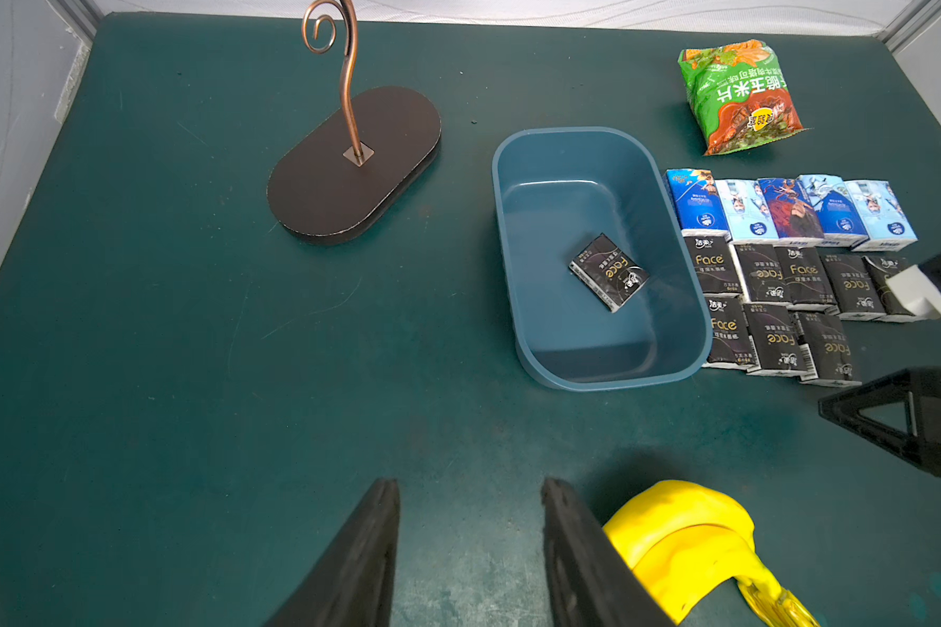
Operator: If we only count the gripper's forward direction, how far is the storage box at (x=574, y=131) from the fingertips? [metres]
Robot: Close to 0.324 metres.
